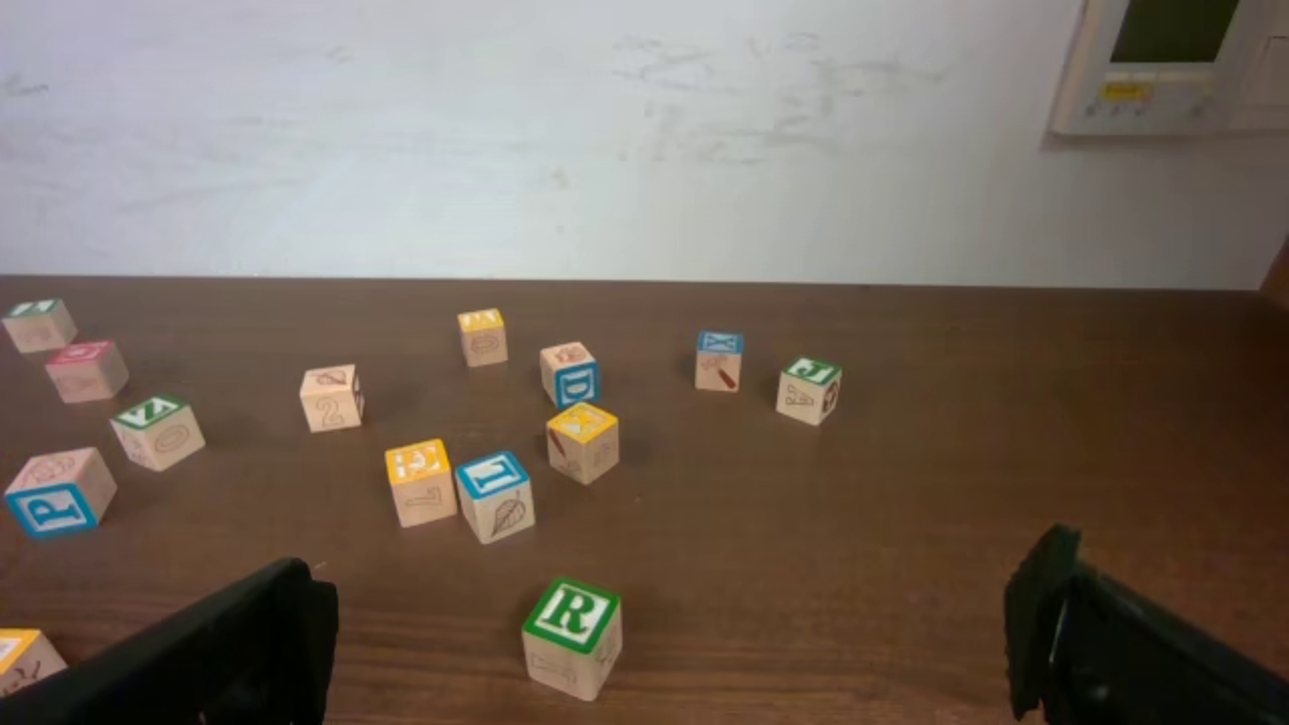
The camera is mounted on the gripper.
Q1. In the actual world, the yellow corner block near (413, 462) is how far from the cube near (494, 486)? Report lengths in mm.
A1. 49 mm

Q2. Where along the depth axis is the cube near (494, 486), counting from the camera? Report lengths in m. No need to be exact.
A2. 0.33 m

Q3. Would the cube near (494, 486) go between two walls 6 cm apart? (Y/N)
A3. Y

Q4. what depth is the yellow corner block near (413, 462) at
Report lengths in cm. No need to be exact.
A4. 34 cm

